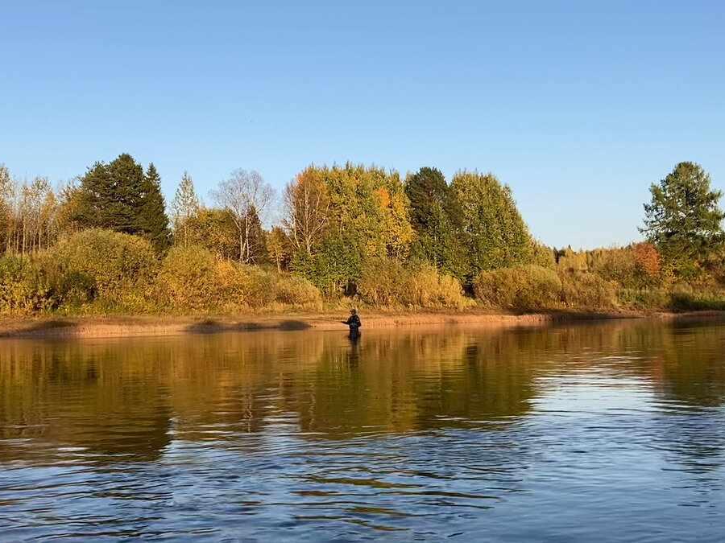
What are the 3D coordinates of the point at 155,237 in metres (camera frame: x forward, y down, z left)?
(78.75, -3.07, 18.76)

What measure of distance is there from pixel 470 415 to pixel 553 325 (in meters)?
43.7

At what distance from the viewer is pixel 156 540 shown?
9499mm

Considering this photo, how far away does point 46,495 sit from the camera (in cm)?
1173

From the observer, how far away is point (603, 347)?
3824 cm

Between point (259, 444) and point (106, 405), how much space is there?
703cm

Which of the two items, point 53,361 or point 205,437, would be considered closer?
point 205,437

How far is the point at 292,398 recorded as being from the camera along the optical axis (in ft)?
69.9

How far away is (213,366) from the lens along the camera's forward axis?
30.6 metres

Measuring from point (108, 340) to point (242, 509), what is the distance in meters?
39.1

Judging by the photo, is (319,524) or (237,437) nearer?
(319,524)

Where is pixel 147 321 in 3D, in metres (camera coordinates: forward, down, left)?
(57.72, 3.33, 14.29)

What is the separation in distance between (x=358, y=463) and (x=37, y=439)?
657 cm

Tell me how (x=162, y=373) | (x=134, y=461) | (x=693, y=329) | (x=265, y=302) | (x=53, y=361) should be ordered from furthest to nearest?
(x=265, y=302), (x=693, y=329), (x=53, y=361), (x=162, y=373), (x=134, y=461)

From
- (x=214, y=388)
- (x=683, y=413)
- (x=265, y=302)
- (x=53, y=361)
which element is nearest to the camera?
(x=683, y=413)

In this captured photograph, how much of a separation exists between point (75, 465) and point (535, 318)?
183ft

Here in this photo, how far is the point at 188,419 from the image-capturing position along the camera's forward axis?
59.8 feet

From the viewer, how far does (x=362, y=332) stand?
2130 inches

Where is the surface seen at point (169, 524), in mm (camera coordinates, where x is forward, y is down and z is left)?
(10116, 2962, 2251)

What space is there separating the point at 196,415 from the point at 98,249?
153 ft

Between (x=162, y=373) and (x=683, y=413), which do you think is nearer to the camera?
(x=683, y=413)

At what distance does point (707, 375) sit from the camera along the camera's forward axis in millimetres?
25213

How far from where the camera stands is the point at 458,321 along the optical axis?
2536 inches
